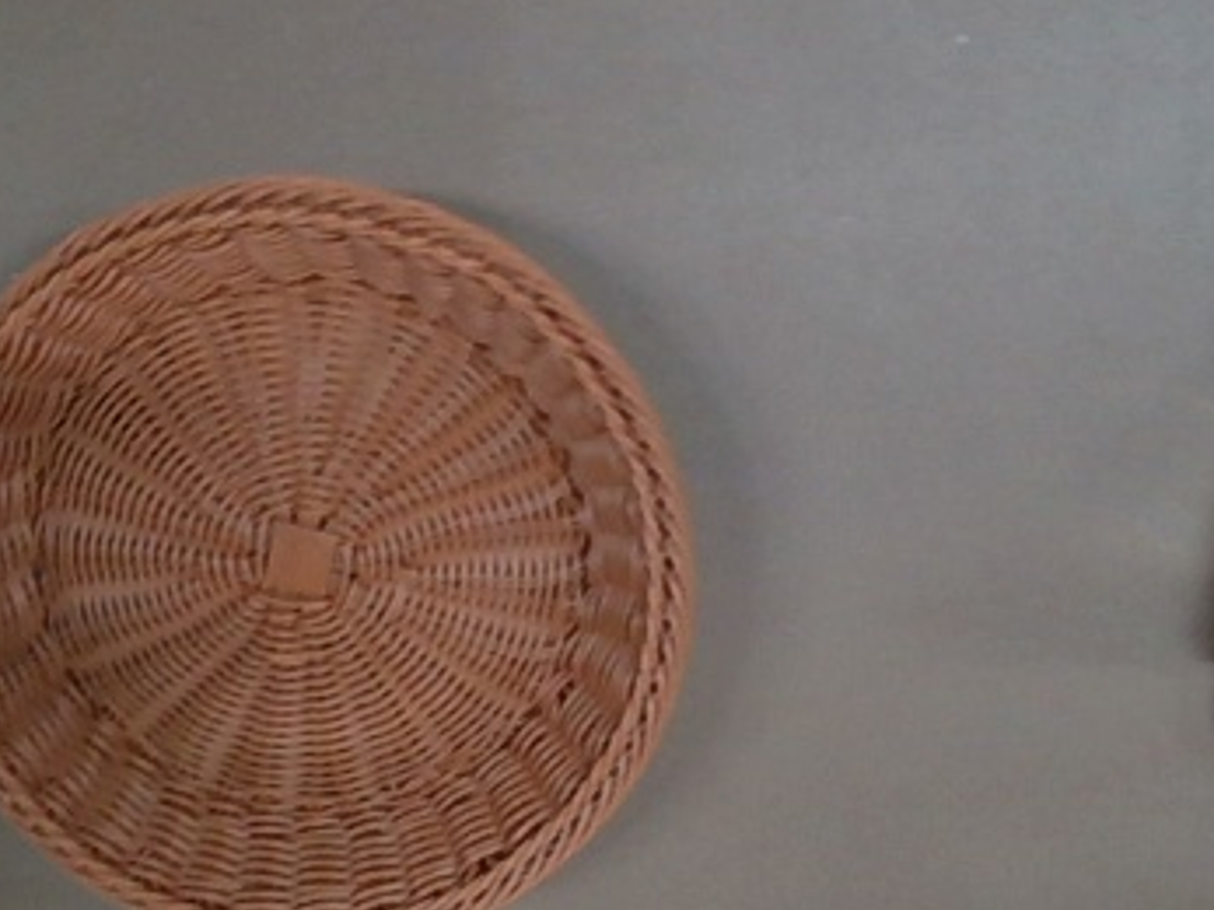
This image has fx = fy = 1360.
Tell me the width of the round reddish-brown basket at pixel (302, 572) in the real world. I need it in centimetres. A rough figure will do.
29 centimetres
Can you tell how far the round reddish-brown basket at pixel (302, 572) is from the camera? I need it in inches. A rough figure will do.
21 inches
